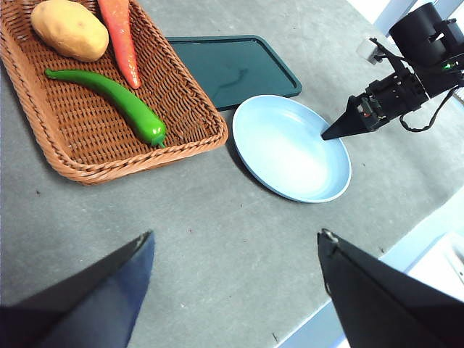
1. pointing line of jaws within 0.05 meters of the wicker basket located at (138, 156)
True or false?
False
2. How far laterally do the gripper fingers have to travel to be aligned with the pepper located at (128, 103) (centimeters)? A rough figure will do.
13 to the left
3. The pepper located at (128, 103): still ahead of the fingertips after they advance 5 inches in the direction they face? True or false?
True
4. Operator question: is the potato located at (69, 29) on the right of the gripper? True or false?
False
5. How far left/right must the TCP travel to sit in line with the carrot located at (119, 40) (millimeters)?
154 to the left
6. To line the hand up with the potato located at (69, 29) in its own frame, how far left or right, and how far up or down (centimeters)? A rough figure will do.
20 to the left / 9 up
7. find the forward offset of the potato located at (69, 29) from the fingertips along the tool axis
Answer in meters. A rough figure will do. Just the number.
0.31
